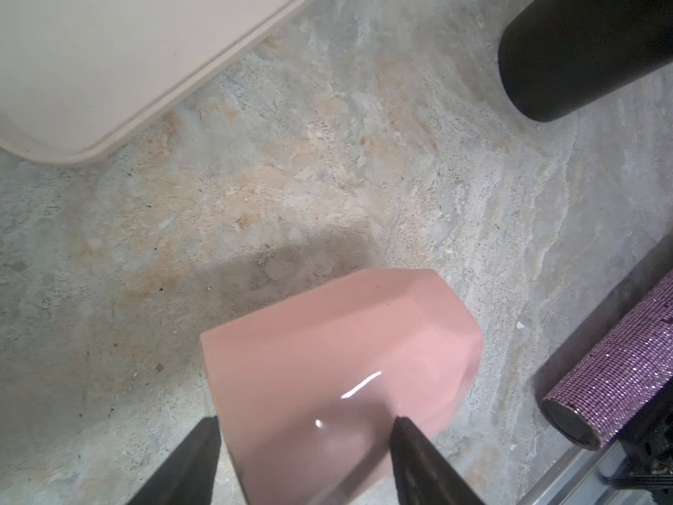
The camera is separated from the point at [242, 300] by 155 millimeters.
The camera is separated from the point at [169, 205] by 145 millimeters.
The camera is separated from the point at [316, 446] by 82 millimeters.
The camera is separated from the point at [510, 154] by 234 millimeters.
